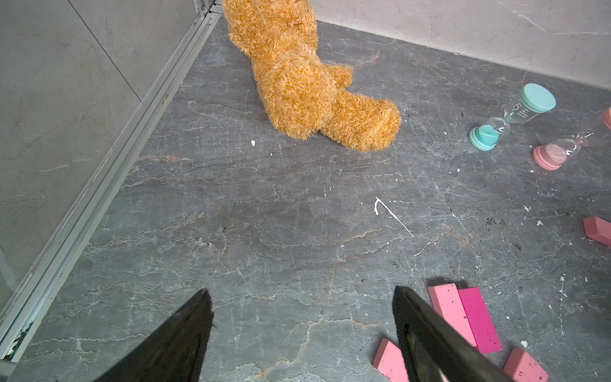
The side-to-side move that centers the gripper on the light pink block at (523, 368) is 9.2 inches right.
Measured in the wrist cam image, the light pink block at (523, 368)'s vertical distance from the end effector's aim line is 7.1 inches down.
The light pink block at (523, 368) lies ahead of the gripper tips, along the gripper axis, by 2.3 inches.
